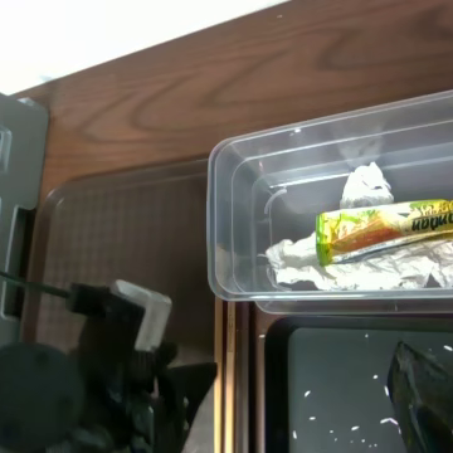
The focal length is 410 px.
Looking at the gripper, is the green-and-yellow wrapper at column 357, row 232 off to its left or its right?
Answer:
That's right.
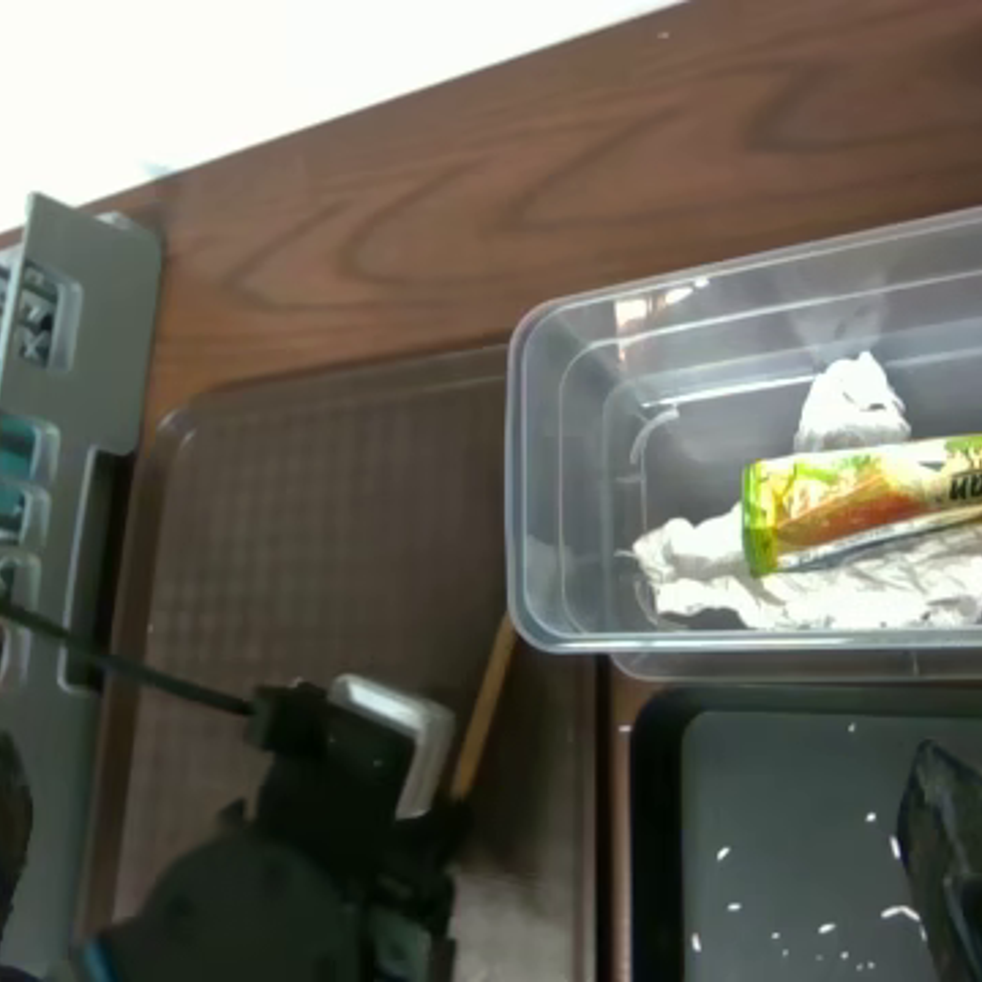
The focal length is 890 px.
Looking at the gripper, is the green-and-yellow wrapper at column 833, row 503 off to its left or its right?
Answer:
That's right.
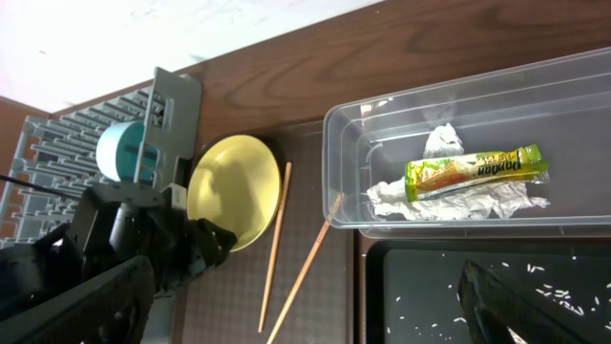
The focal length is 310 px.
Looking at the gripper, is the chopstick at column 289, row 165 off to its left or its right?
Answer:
That's left.
